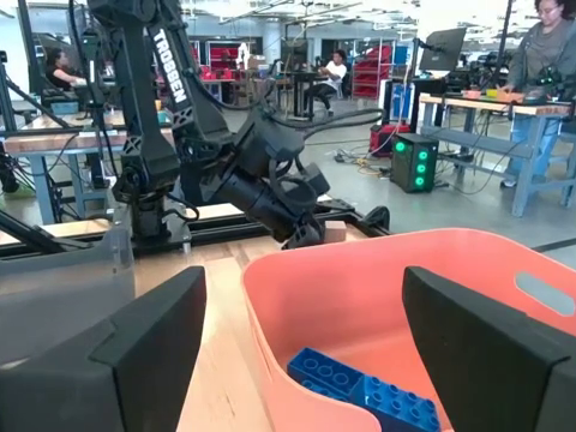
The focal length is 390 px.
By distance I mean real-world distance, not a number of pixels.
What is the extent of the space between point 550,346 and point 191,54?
0.54 meters

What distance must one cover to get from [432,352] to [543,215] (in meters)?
3.69

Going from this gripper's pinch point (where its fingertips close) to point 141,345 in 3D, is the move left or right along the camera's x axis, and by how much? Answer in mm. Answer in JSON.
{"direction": "left", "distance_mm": 31}

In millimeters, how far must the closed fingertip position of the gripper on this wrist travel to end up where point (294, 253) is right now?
258

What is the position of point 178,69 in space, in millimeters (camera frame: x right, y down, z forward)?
(-146, -195, 507)

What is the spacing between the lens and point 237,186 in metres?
0.51

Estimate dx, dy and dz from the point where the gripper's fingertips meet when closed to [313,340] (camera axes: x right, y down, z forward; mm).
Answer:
(19, 109, 289)

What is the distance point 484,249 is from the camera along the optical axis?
1.329ft

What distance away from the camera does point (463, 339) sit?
0.08m

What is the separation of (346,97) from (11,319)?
5.45m

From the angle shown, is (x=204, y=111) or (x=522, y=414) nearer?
(x=522, y=414)

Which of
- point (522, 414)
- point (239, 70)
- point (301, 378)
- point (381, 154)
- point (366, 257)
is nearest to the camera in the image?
point (522, 414)

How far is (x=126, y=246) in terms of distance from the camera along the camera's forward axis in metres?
0.51

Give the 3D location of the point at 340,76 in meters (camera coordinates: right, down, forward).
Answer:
(0.699, -1.883, 5.225)

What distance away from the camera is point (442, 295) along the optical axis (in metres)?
0.09

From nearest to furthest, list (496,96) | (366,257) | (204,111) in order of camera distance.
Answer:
(366,257) → (204,111) → (496,96)

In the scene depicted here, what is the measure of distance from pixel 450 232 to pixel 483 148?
11.129 ft

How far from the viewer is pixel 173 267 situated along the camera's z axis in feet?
1.90

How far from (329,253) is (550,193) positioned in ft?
13.40

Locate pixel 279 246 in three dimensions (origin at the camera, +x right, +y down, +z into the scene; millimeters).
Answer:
(-16, 51, 650)

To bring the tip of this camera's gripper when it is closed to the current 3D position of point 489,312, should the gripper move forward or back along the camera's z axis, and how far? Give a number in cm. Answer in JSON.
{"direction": "back", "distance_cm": 3.3}

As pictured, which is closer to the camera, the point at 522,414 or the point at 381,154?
the point at 522,414

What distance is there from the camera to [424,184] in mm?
3684

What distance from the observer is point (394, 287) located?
0.41 meters

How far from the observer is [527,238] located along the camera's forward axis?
2.79 m

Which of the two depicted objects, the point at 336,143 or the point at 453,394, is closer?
the point at 453,394

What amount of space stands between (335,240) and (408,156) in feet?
10.80
